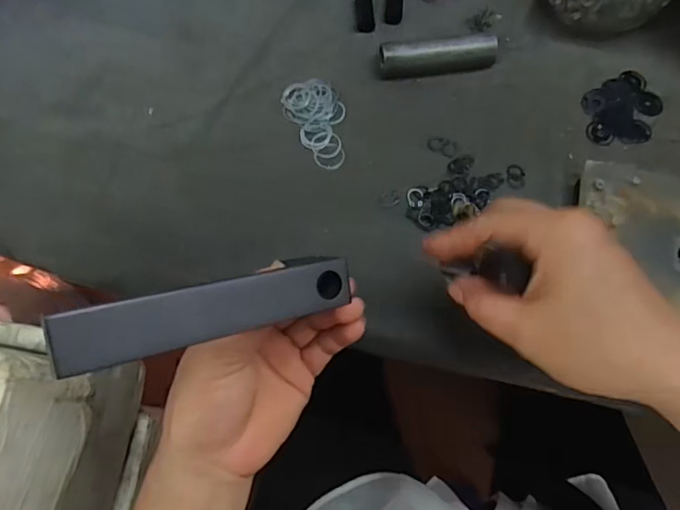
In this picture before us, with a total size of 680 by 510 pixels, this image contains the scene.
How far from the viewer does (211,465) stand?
256 mm

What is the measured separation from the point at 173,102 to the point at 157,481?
0.275m

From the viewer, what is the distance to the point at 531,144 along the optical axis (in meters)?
0.382

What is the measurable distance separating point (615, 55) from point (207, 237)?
364 mm

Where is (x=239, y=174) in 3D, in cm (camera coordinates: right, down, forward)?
(-7.4, -6.0, 38.0)

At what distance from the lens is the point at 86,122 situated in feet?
1.292

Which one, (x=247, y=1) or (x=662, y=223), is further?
(x=247, y=1)

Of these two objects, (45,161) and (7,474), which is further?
(45,161)

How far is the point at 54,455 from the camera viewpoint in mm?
285

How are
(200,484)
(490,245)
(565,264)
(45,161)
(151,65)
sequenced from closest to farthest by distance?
(565,264) → (490,245) → (200,484) → (45,161) → (151,65)

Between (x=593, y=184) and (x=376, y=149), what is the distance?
0.522 ft

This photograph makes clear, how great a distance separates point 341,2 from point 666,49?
0.278 m

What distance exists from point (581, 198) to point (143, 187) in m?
0.314

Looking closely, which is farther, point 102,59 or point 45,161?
point 102,59

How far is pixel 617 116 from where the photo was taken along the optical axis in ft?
1.275

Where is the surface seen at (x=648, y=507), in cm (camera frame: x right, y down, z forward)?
(27.4, 22.4, 42.9)

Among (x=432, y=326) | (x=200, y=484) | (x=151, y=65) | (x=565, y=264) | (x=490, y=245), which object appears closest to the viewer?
(x=565, y=264)

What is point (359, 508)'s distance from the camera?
1.353 feet

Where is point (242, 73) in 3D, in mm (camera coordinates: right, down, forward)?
(-78, -145, 410)

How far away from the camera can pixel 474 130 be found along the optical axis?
38.7cm

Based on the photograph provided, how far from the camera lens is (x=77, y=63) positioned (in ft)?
1.362

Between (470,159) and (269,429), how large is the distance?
0.774 feet

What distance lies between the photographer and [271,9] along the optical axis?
0.432m
